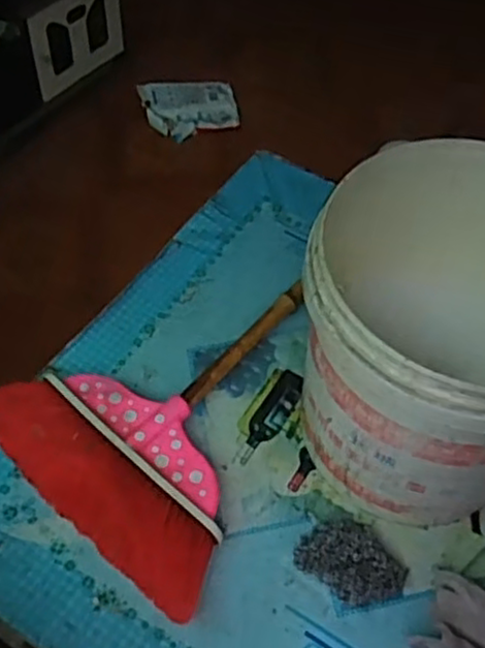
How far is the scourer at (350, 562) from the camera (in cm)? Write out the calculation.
Edges: (310, 531), (399, 596)
Physical size: about 11.8 cm
Size in the image = sqrt((399 - 310)^2 + (596 - 531)^2) = 110 px
Focal length: about 730 px
Depth = focal length * physical size / size in the image = 730 * 11.8 / 110 = 78.3 cm
